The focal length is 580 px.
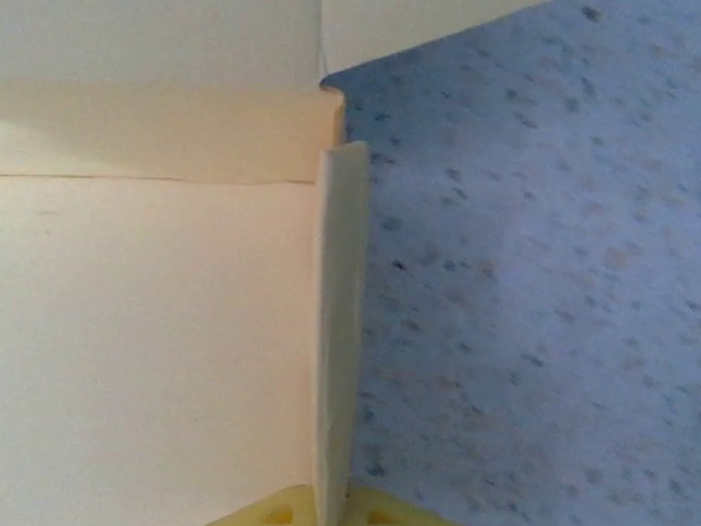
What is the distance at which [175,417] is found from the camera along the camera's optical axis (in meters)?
0.109

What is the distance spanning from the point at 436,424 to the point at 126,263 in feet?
0.225

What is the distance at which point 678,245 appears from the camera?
0.110 metres

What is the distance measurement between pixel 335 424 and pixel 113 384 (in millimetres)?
54

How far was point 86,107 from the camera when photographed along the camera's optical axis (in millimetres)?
93

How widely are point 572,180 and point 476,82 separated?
26mm

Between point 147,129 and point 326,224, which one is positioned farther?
point 147,129

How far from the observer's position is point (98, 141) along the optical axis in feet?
0.326

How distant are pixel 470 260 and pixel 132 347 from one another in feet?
0.221

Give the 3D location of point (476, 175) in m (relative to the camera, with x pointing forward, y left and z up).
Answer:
(0.115, -0.024, 0.017)

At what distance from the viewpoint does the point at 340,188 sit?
0.073m

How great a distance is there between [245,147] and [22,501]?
0.080 meters

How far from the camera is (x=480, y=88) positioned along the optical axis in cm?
11.4

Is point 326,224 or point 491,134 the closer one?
point 326,224

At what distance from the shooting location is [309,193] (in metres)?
0.111

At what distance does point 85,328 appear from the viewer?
0.107 m

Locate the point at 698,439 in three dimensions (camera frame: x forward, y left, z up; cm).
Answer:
(11.0, -6.6, -3.4)

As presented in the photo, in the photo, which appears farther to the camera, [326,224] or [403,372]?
[403,372]

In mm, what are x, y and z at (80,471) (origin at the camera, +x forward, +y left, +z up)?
(107, 52, -40)

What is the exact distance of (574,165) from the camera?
0.112 meters
